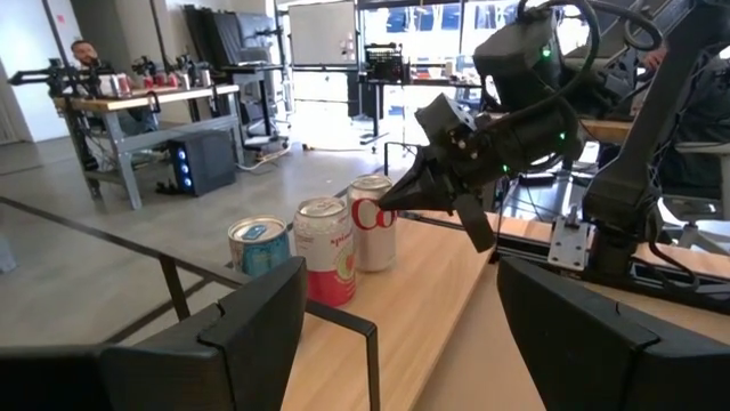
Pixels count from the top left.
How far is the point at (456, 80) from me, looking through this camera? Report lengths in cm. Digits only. 390.8
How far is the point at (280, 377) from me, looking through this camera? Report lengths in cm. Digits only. 8.5
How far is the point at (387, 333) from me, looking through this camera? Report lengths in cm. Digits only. 38.6
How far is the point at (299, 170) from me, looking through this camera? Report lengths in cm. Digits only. 388.3
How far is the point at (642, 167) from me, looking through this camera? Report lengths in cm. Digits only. 46.3
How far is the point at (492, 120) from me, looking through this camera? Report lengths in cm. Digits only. 33.8
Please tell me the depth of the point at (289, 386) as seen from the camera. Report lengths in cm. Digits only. 32.7
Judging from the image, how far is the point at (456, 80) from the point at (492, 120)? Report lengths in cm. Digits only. 388.3
